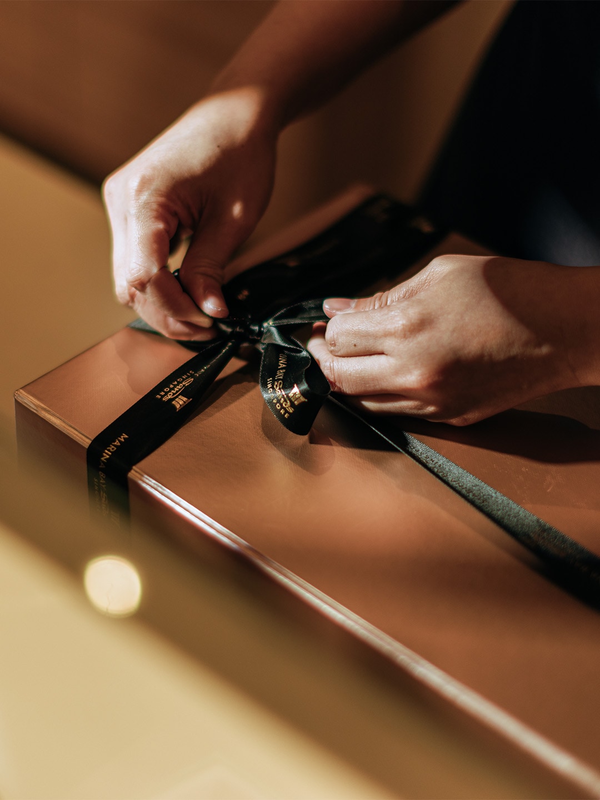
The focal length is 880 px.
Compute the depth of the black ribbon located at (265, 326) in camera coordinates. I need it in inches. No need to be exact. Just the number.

19

